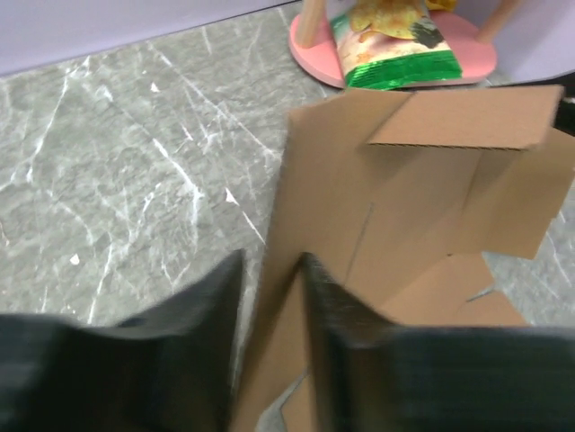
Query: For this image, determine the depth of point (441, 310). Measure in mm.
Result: 405 millimeters
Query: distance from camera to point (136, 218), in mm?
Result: 390 millimeters
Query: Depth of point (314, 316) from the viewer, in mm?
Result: 82 millimeters
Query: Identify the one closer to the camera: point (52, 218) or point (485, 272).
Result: point (52, 218)
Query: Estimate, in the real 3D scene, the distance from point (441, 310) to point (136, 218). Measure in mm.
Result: 363 millimeters
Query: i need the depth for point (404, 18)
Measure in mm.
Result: 476 millimeters
